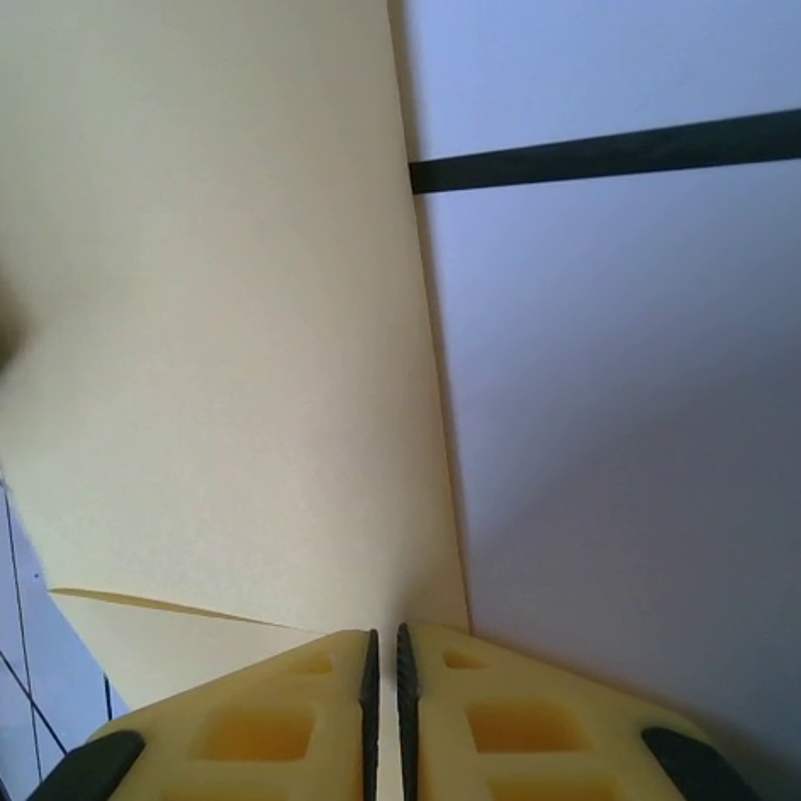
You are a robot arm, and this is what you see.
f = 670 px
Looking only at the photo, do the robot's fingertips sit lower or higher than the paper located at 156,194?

lower

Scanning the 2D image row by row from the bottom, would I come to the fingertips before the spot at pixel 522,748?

no

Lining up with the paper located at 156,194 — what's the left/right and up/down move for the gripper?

left 3.4 cm / up 5.8 cm

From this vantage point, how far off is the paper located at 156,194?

9.8 cm

